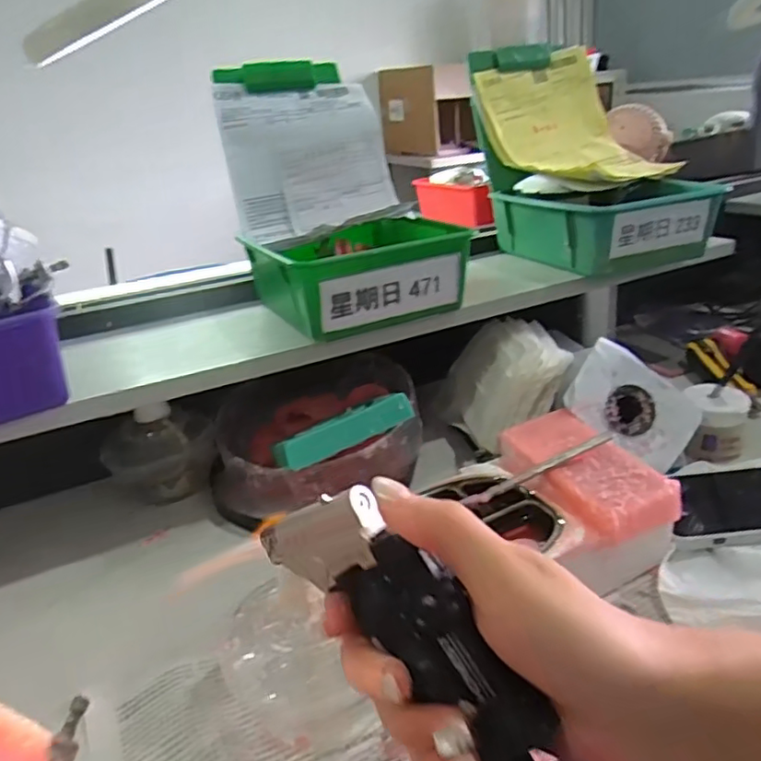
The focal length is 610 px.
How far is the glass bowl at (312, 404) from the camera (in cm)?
55.3
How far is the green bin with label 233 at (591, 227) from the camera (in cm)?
62.9
